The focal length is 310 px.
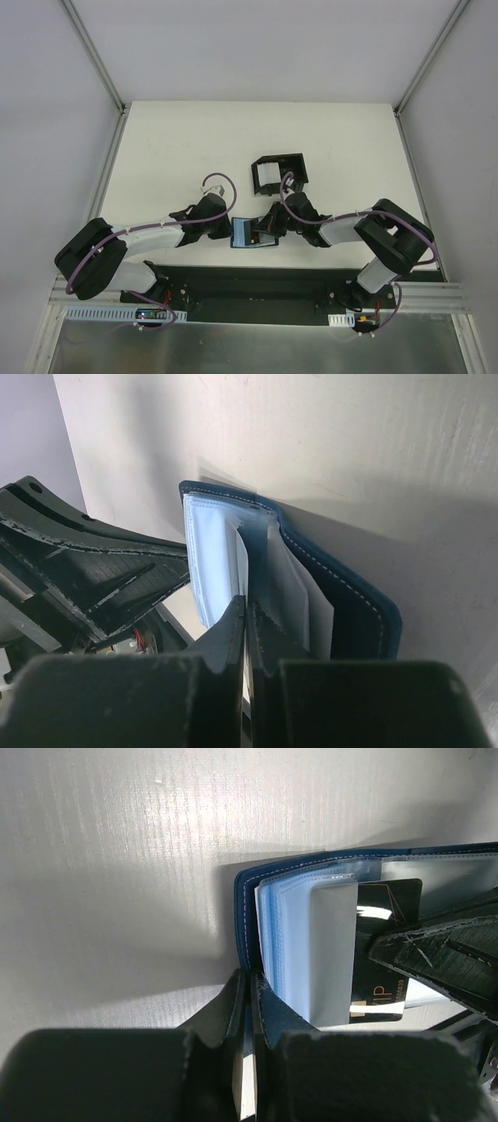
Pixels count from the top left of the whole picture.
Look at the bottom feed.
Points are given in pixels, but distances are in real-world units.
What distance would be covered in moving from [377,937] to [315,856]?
0.176 feet

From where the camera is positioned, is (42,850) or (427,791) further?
(427,791)

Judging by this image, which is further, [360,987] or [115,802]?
[360,987]

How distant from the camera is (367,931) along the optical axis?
15.3 centimetres

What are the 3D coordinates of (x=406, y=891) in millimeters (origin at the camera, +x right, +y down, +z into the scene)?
(78, -23, 148)

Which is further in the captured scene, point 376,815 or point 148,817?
point 376,815

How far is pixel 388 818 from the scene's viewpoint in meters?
0.152

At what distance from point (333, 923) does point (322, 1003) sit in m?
0.044

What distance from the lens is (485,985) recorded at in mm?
137

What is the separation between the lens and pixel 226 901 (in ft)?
0.436

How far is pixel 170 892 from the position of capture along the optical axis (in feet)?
0.399

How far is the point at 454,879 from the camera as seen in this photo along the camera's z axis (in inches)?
5.88

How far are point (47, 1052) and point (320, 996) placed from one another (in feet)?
0.467

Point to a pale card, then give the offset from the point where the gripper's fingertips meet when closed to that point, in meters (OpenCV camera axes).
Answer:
(333, 958), offset (0.045, -0.007, 0.005)

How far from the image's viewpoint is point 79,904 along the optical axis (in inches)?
4.32

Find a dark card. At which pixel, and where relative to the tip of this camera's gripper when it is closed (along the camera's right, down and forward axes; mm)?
(384, 982), offset (76, 7, 15)

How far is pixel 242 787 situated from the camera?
11.8cm

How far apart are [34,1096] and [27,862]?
9.4 cm

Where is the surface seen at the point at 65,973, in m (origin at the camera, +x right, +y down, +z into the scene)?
(-0.070, 0.014, 0.117)
